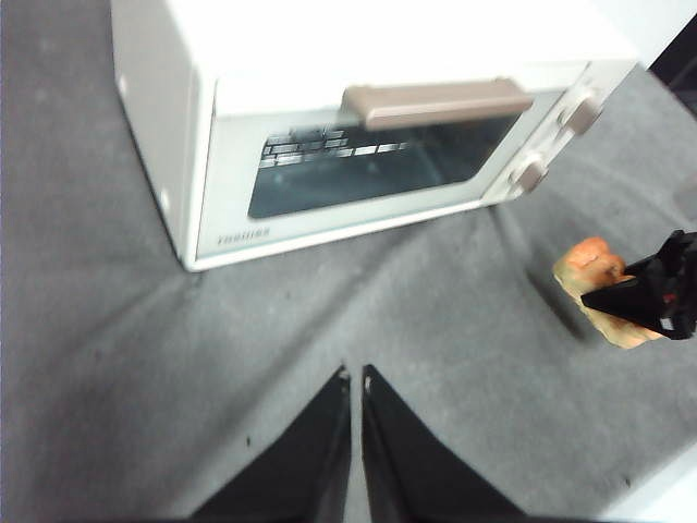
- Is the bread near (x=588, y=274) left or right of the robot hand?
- Right
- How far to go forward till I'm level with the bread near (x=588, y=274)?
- 31.9 cm
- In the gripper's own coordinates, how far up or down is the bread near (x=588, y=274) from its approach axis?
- Down by 10.2 cm
